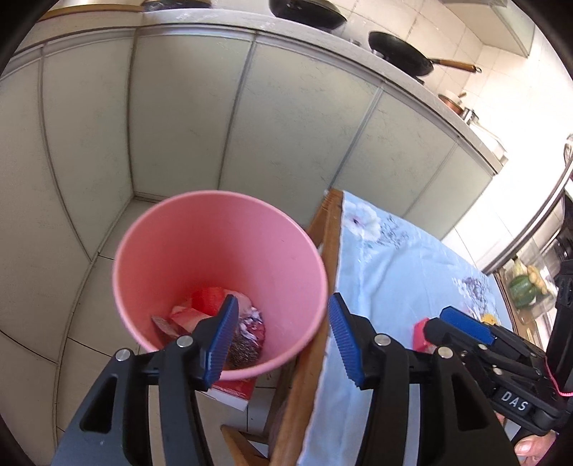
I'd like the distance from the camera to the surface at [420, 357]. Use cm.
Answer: I'd estimate 6.8 centimetres.
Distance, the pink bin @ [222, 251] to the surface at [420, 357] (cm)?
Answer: Approximately 30.5 centimetres.
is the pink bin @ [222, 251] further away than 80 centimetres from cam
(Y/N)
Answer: N
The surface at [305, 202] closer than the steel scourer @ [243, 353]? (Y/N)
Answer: N
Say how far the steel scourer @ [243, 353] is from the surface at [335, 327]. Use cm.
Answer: Approximately 26.1 centimetres.
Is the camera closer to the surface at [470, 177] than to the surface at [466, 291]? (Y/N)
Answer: N
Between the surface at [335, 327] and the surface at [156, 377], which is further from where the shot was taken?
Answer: The surface at [335, 327] is further away.
